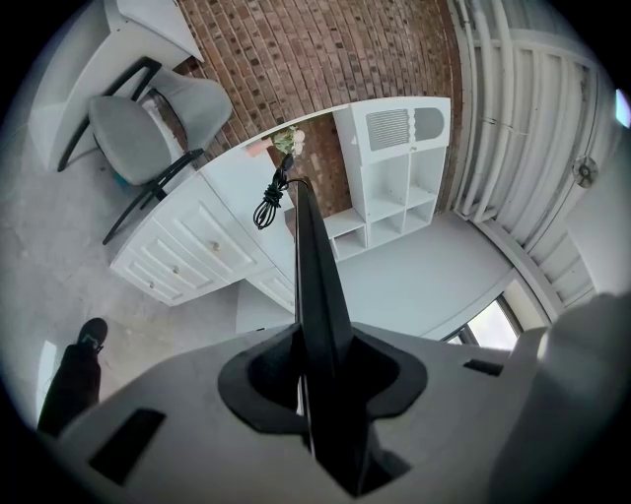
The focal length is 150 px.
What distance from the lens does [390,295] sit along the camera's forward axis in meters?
1.139

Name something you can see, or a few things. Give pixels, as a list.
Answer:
- keyboard (310, 266)

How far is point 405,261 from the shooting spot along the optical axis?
1269 mm

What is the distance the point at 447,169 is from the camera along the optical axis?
3.751 feet

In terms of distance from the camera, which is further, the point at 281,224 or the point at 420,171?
the point at 420,171

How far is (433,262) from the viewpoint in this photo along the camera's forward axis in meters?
1.210

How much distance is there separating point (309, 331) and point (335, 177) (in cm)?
113.5

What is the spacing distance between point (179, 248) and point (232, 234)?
0.203 m

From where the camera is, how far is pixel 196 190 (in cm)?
29.2

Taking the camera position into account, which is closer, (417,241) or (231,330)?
(231,330)

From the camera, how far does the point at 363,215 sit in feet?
3.300

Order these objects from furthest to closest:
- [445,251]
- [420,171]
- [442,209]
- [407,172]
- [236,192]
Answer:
[442,209]
[445,251]
[420,171]
[407,172]
[236,192]

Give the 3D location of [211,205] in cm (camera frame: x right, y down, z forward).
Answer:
(-27.3, -11.8, 33.1)

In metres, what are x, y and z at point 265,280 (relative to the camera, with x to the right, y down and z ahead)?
(-0.216, 0.125, 0.605)

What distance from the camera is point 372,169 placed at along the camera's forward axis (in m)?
0.983

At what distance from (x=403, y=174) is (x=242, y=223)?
3.279 ft

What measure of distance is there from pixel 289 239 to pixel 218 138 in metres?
0.756

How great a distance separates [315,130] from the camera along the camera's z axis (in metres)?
0.782
